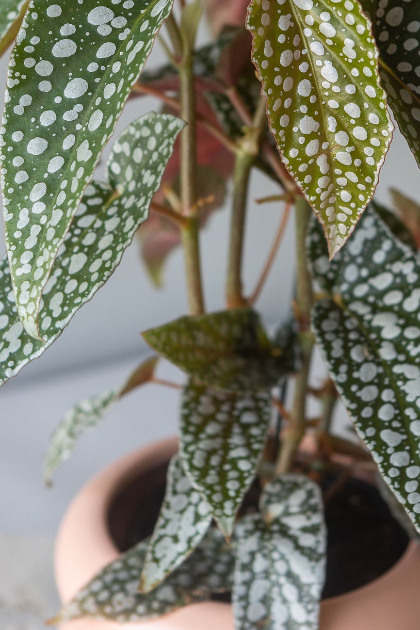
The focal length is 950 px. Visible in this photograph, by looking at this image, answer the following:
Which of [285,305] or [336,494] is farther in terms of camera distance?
[285,305]

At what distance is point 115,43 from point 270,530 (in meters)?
0.41

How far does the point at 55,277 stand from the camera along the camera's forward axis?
53cm

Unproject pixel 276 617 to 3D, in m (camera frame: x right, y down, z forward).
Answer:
(0.05, 0.21, 0.68)

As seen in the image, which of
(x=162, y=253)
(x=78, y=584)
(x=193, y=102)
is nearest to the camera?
(x=193, y=102)

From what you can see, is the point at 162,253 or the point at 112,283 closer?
the point at 162,253

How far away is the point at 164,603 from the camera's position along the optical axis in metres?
0.70

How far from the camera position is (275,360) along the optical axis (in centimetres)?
73

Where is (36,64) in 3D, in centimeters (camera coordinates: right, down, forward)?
(-8, -12, 43)

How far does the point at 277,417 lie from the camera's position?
2.93 ft

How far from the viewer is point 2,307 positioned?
564 mm

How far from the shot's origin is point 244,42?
0.71 m

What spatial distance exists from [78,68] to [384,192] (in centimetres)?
122

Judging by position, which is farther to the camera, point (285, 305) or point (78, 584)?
point (285, 305)

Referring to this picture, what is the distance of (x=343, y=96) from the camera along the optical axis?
417mm

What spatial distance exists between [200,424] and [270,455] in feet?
0.62

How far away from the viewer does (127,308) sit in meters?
1.48

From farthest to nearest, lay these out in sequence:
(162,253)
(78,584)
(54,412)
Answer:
(54,412) → (162,253) → (78,584)

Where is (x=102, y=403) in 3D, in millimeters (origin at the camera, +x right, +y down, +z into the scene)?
(-91, 75, 816)

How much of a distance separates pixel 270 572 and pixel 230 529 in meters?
0.11

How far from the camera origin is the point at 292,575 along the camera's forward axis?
688 millimetres

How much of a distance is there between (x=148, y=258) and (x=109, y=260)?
45 centimetres

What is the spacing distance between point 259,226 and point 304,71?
3.55ft
